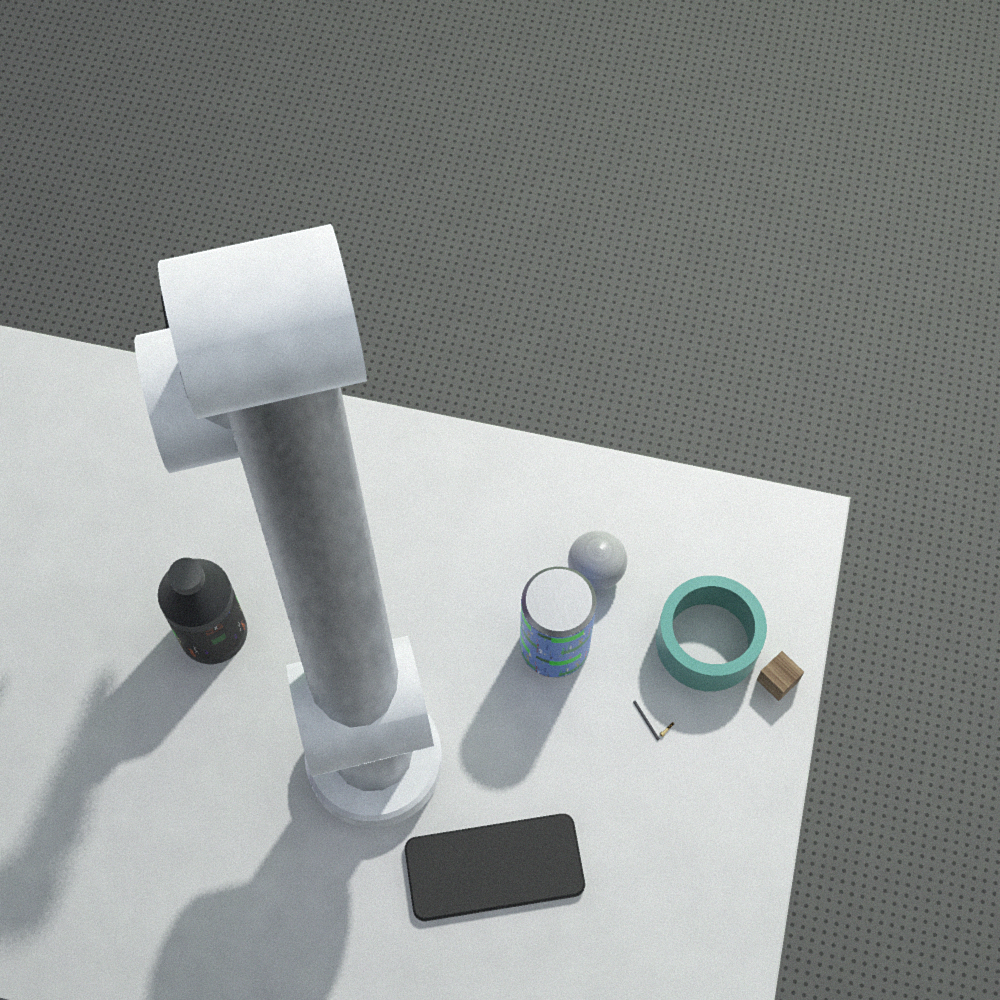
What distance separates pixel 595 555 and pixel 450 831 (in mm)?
284

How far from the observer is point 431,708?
1.506 meters

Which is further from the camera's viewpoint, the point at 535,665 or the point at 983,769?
the point at 983,769

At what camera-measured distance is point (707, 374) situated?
2.615m

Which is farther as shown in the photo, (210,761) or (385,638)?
(210,761)

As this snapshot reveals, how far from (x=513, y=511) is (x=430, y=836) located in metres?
0.329

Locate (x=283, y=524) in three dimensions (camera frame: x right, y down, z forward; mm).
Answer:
(-141, 16, 1056)

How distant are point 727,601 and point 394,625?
31.5 cm

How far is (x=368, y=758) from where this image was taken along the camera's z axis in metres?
1.302

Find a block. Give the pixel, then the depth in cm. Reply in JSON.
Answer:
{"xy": [780, 675], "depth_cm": 149.0}

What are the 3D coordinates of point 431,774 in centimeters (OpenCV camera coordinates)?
(-6.1, 24.4, 144.5)

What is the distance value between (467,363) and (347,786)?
127.7cm

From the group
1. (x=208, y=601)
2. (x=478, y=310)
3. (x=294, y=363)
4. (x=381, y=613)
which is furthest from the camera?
(x=478, y=310)

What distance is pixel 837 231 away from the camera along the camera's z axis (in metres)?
2.727

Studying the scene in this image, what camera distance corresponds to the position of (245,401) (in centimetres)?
93.2

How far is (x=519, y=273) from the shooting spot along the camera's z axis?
8.834ft

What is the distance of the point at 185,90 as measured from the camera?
2845 millimetres

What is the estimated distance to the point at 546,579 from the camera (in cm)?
142.8
